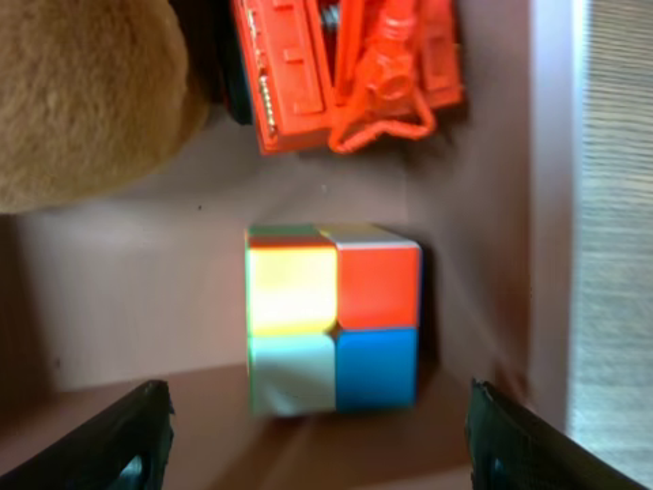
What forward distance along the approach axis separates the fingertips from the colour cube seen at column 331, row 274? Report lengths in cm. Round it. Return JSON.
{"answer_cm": 4}
